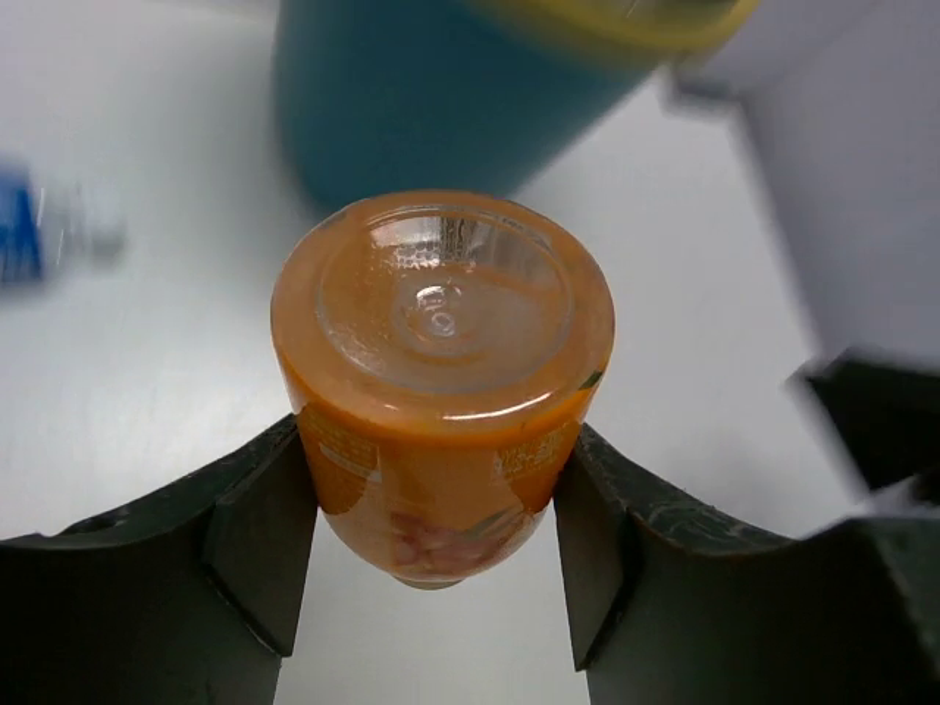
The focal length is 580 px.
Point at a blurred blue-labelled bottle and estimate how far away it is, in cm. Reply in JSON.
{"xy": [22, 243], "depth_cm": 32.3}
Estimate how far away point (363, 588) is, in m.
0.384
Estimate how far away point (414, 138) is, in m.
0.341
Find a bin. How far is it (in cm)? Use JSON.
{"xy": [426, 103], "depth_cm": 30.9}
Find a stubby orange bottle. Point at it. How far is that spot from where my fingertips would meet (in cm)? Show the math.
Where the fingertips would meet: pixel (438, 423), depth ≈ 14.9 cm
Stubby orange bottle: pixel (441, 353), depth ≈ 9.1 cm
Ahead = object depth - fingertip depth = 9.1 - 14.9 = -5.8 cm
Right of the fingertips ≈ 0.3 cm
Down from the fingertips ≈ -1.8 cm
Total distance = √(ahead² + right² + down²) = √((-5.8)² + 0.3² + (-1.8)²) = 6.1 cm
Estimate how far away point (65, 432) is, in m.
0.335
